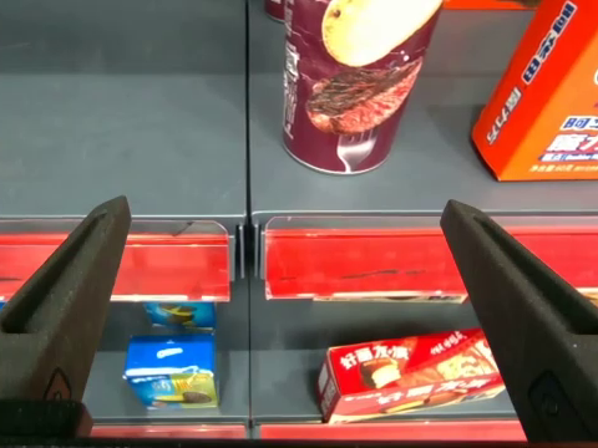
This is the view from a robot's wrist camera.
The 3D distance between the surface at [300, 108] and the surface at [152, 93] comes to 12cm.
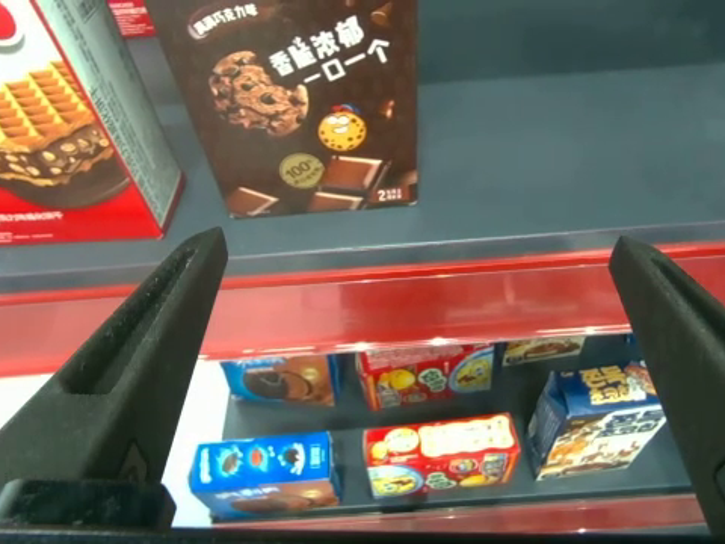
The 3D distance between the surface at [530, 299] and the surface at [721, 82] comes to 19cm.
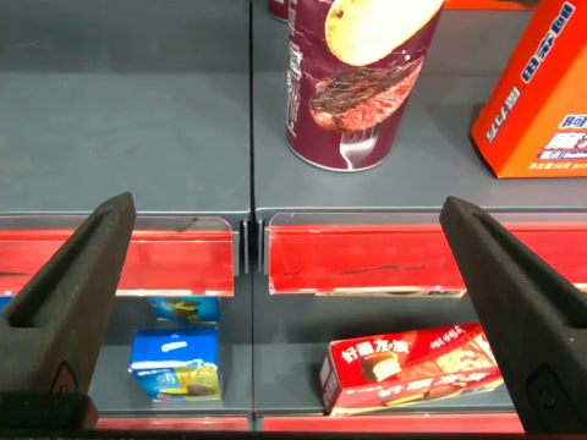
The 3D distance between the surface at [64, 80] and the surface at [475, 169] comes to 29cm.
